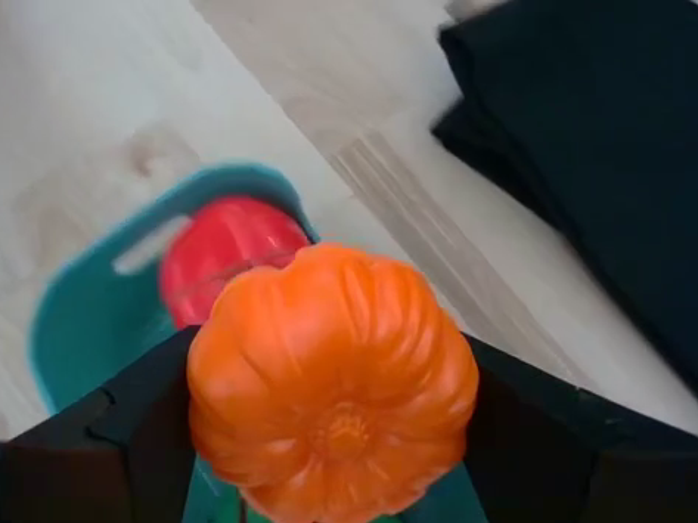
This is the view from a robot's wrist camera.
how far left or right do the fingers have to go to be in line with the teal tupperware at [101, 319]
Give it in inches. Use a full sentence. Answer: The lateral shift required before the jaws line up with the teal tupperware at [101, 319] is 3 in to the left.
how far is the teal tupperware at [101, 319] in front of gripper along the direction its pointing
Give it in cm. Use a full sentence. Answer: Only counting the approach direction, the teal tupperware at [101, 319] is forward of the fingertip plane by 6 cm.
